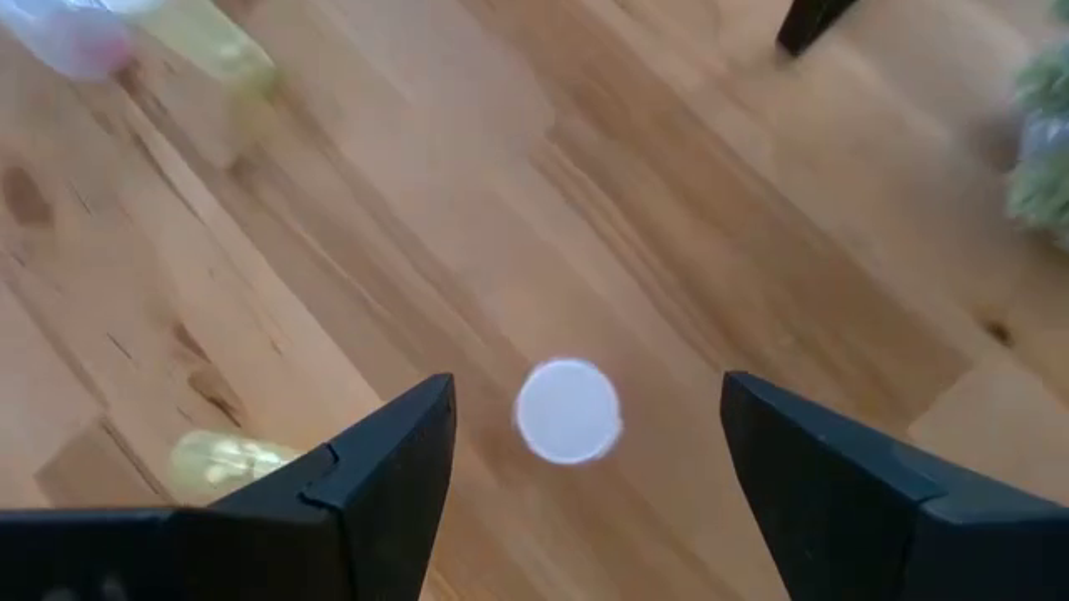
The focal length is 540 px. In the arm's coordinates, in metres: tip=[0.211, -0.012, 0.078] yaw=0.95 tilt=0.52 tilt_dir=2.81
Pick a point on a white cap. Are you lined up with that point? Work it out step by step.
White cap: pixel (570, 423)
Going straight down, the gripper lands at: (613, 385)
Error right in the image: about -0.016 m
Error up in the image: about -0.014 m
Image right, in the arm's axes = (cos(yaw), sin(yaw)) = (cos(0.95), sin(0.95)) = (0.582, 0.813)
Image up, in the arm's axes = (-sin(yaw), cos(yaw)) = (-0.813, 0.582)
Move = error right * image right + error up * image up = -0.016 * (0.582, 0.813) + (-0.014) * (-0.813, 0.582) = (0.002, -0.021) m
Goal = tip + move = (0.211, -0.012) + (0.002, -0.021) = (0.213, -0.033) m
Length of the move = sqrt(0.002^2 + (-0.021)^2) = 0.021 m
Lined up (within 0.02 m)? 0.021 >= 0.02, so no
